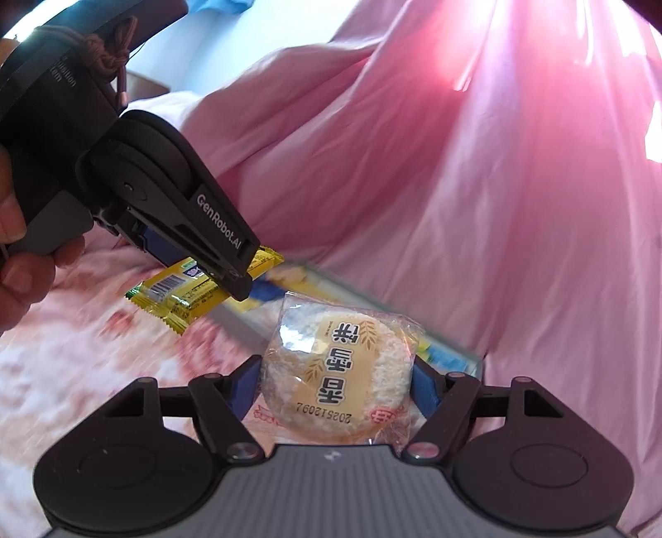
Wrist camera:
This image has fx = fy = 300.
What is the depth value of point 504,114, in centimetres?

36.1cm

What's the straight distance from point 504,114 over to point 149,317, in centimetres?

58.4cm

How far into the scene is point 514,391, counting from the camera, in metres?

0.077m

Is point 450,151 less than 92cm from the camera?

yes

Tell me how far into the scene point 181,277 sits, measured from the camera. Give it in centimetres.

18.3cm

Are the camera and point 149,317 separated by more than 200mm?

yes

